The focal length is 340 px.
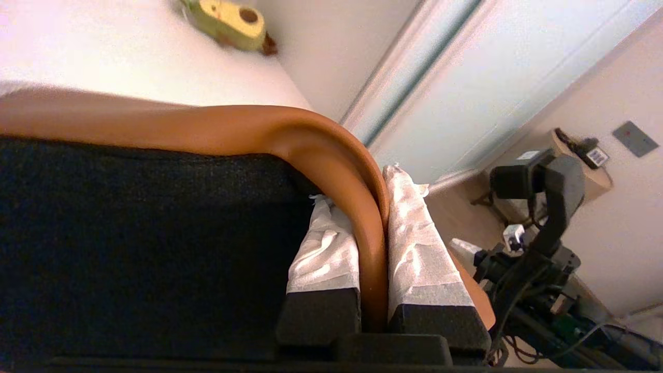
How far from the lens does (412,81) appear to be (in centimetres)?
78.6

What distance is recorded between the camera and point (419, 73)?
773 millimetres

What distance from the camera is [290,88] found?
965mm
